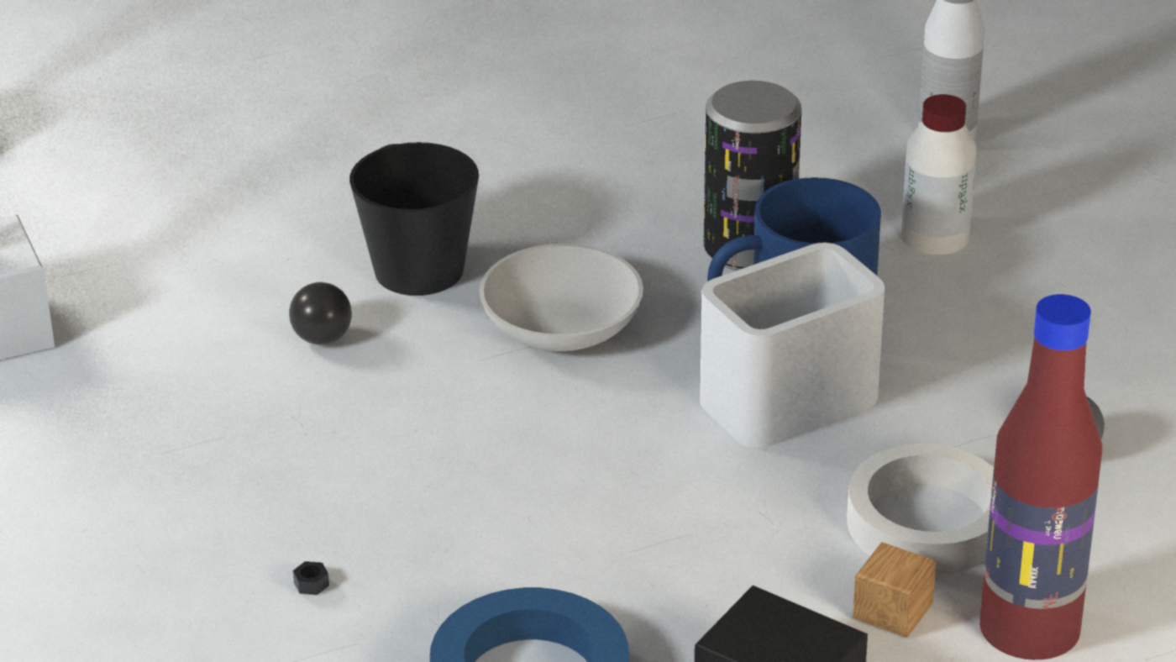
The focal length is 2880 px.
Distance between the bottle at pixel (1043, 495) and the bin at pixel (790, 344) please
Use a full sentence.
The bottle at pixel (1043, 495) and the bin at pixel (790, 344) sit about 0.25 metres from each other.
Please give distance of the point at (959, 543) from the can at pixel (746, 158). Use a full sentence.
The point at (959, 543) and the can at pixel (746, 158) sit about 0.35 metres from each other.
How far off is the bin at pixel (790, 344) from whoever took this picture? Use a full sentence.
The bin at pixel (790, 344) is at a depth of 1.82 metres.
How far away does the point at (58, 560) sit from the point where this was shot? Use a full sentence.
The range from the camera to the point at (58, 560) is 1.78 metres.
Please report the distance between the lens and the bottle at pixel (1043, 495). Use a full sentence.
By my estimate, the bottle at pixel (1043, 495) is 1.62 metres from the camera.
